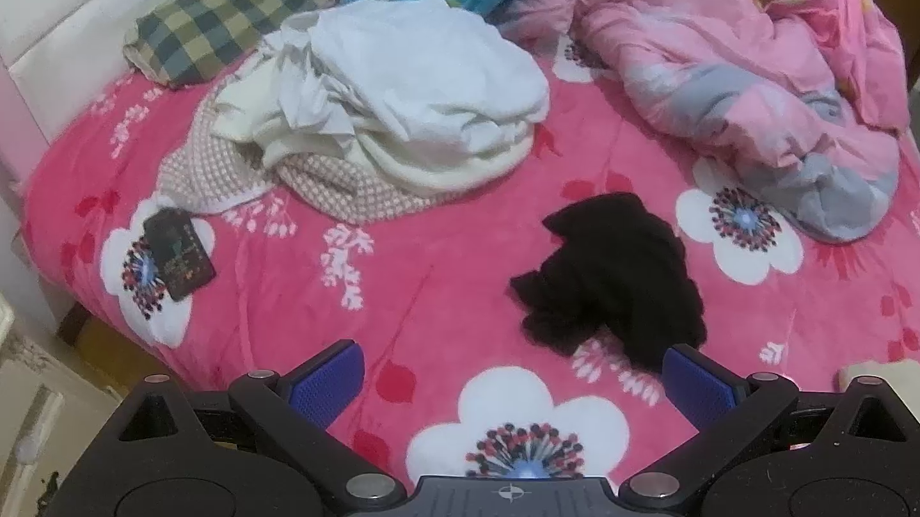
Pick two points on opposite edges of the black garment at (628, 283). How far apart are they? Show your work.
Real size ≈ 20.9 cm
Edge pixels: (525, 318), (685, 264)
Apparent size = √((685 - 525)² + (318 - 264)²) = 169 px
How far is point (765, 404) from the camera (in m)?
0.085
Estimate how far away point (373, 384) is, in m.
0.508
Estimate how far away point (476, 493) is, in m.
0.064
